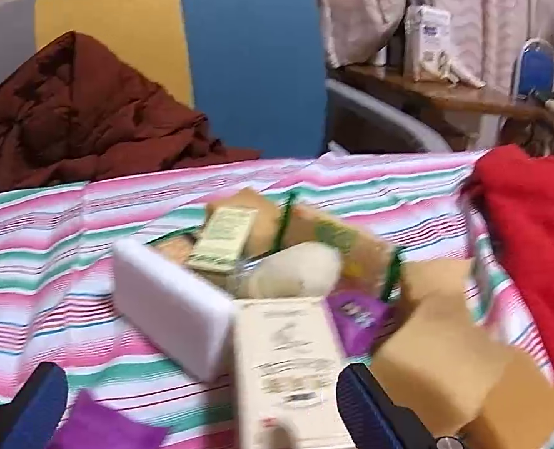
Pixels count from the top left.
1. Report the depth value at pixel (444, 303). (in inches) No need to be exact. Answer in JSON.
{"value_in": 7}
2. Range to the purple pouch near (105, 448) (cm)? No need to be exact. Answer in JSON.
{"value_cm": 14}
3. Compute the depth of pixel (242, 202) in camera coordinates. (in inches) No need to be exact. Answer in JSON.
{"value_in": 14}
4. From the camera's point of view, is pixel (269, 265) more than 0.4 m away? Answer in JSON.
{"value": false}
